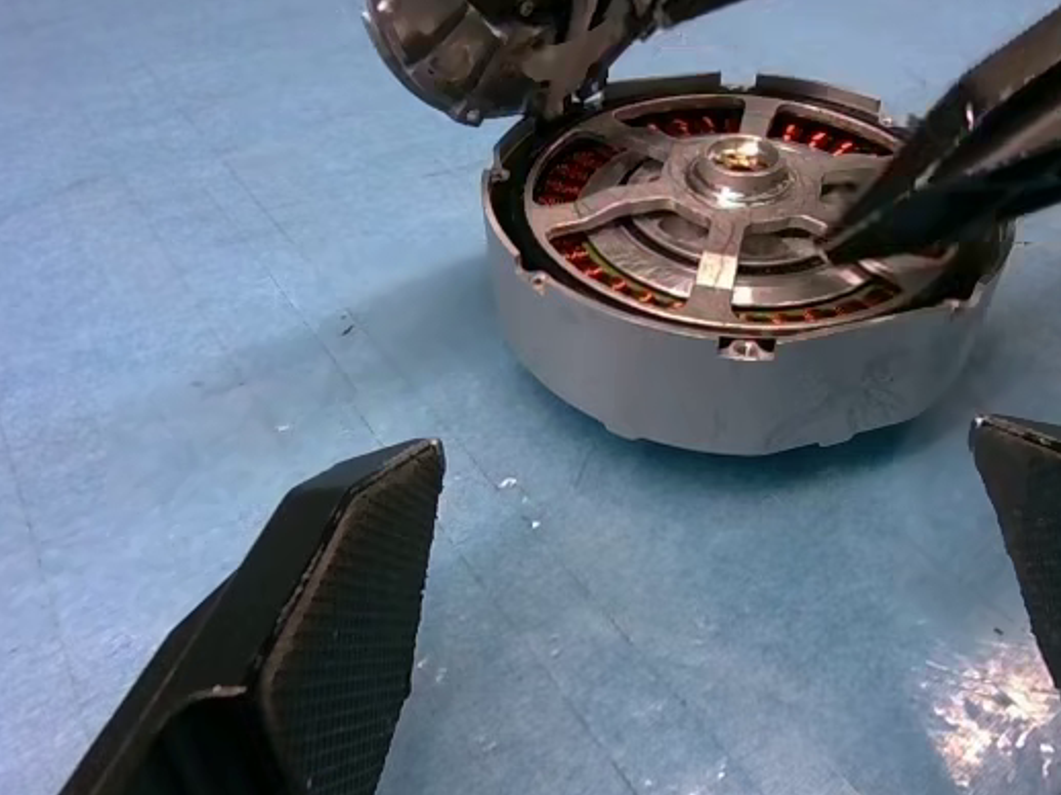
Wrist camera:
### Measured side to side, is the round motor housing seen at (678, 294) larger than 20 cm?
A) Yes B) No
B

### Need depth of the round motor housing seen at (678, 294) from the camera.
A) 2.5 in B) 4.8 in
B

